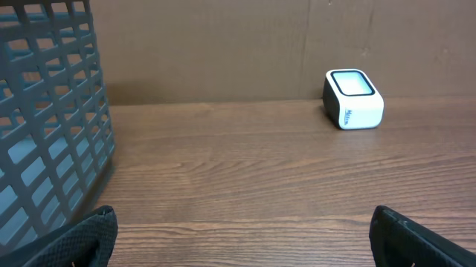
the grey plastic basket seen at (56, 137) left/right from fingers - 17.3 cm left.
remaining stroke from the jaw tips to the grey plastic basket seen at (56, 137) - 13.1 cm.
lateral correction for the white barcode scanner seen at (352, 99) - Right.
